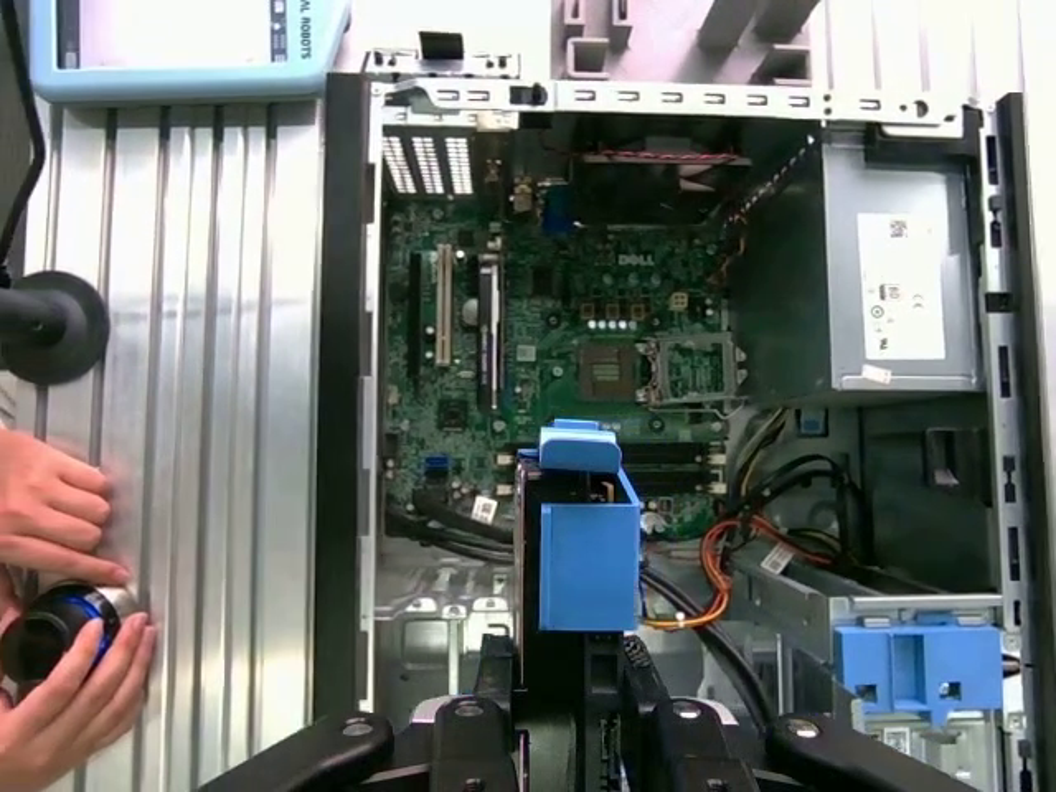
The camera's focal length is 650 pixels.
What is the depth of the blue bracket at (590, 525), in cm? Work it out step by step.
Actual size ≈ 1.9 cm
Opposite edges: (542, 526), (640, 525)
Size in the image = √((640 - 542)² + (526 - 525)²) = 98 px
Depth = focal length · actual size / size in the image = 650 · 1.9 / 98 = 12.6 cm
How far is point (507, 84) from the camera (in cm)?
32.6
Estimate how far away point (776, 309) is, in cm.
40.4
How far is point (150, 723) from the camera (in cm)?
45.6
